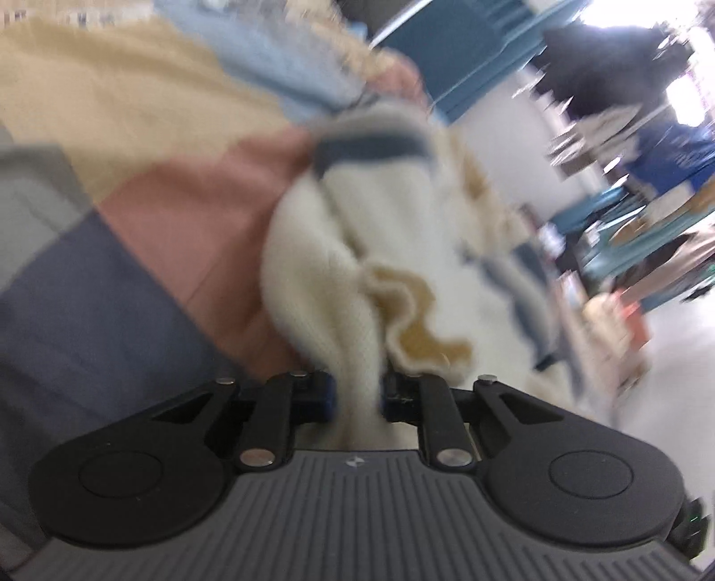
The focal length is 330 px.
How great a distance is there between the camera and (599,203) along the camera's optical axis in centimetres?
193.1

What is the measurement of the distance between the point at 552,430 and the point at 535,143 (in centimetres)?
251.7

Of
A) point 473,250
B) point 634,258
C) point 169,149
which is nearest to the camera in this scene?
point 169,149

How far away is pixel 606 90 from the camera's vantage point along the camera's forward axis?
92.4 centimetres

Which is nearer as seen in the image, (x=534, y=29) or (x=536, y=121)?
(x=534, y=29)

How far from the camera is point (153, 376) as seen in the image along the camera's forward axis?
0.129 metres

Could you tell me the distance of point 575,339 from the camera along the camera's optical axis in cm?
77.4

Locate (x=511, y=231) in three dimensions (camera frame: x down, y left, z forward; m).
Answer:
(-0.086, -0.273, 0.554)

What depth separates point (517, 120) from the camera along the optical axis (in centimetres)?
196.3

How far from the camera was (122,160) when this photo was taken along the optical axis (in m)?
0.139

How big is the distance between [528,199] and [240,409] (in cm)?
267.6

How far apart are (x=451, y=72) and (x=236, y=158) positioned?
1.334 metres

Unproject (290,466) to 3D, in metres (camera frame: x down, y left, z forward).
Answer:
(0.036, 0.013, 0.057)

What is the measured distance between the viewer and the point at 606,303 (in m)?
1.741

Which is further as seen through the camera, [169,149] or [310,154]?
[310,154]

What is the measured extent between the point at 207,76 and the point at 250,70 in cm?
7.1

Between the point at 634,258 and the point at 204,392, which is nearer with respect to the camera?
the point at 204,392

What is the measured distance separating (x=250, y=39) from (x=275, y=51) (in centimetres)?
3.9

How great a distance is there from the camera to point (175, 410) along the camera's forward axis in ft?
0.249

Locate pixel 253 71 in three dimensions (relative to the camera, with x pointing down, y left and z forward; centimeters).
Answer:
(-22.1, 11.1, 29.6)

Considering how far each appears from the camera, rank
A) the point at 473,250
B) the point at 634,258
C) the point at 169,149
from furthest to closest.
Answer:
the point at 634,258 > the point at 473,250 > the point at 169,149

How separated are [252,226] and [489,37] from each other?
1431 millimetres

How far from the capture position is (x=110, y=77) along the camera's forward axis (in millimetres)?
164
